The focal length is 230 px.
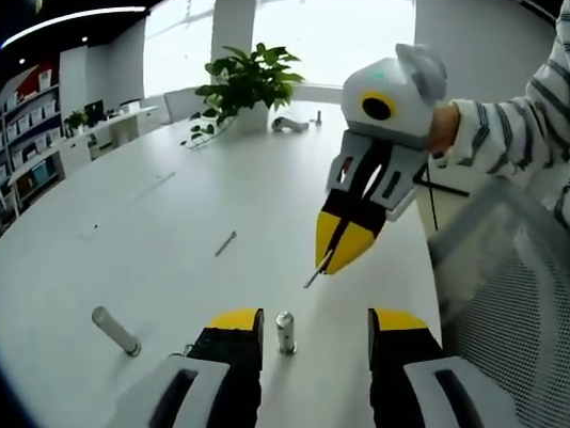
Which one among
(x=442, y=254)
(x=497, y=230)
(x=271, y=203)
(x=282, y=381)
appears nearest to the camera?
(x=282, y=381)

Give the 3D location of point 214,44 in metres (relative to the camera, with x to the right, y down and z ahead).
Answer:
(-1.007, -2.188, 2.225)

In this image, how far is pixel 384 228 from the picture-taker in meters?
0.34

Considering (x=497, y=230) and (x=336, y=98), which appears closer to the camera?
(x=497, y=230)

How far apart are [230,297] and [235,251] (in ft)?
0.25

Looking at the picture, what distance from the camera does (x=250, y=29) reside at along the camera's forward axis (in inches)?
78.15

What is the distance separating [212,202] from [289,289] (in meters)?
0.24

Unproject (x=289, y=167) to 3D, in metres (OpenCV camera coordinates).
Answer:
(0.011, -0.115, 0.547)

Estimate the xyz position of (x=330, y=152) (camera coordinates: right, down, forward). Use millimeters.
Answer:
(135, -188, 655)

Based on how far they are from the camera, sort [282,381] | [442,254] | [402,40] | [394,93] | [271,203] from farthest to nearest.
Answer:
1. [402,40]
2. [271,203]
3. [442,254]
4. [282,381]
5. [394,93]

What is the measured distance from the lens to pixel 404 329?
0.08m

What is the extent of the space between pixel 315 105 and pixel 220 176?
4.474 feet

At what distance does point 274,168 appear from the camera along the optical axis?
541 mm

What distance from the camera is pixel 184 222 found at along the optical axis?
0.36 meters

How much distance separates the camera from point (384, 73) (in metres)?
0.13

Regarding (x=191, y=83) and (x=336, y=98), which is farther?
(x=191, y=83)

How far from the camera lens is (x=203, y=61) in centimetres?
251.5

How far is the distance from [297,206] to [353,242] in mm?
238

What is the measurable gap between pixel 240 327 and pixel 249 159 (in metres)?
0.55

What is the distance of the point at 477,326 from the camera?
178mm

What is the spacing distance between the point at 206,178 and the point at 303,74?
2214mm

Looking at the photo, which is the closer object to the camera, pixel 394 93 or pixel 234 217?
pixel 394 93

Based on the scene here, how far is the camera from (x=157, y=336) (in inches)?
7.47
